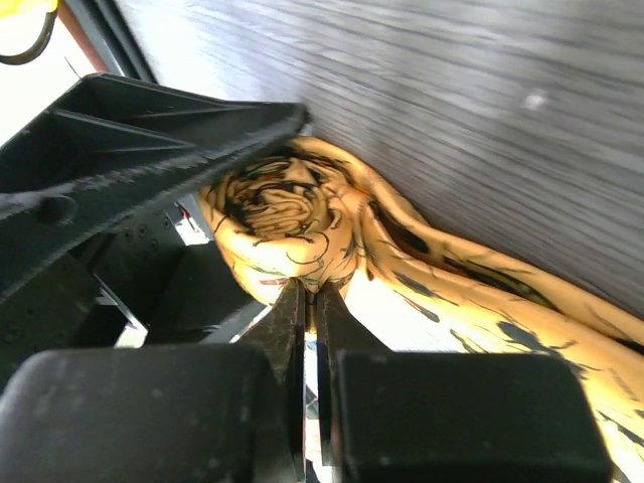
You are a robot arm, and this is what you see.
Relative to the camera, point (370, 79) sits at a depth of 10.1 cm.
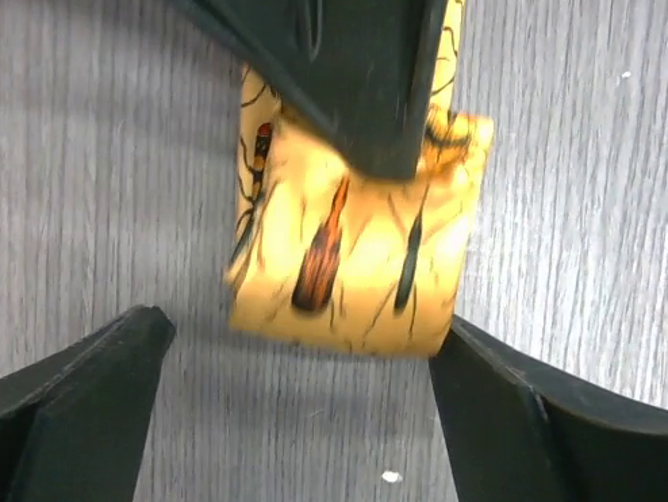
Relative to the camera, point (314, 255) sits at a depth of 11.6 cm.
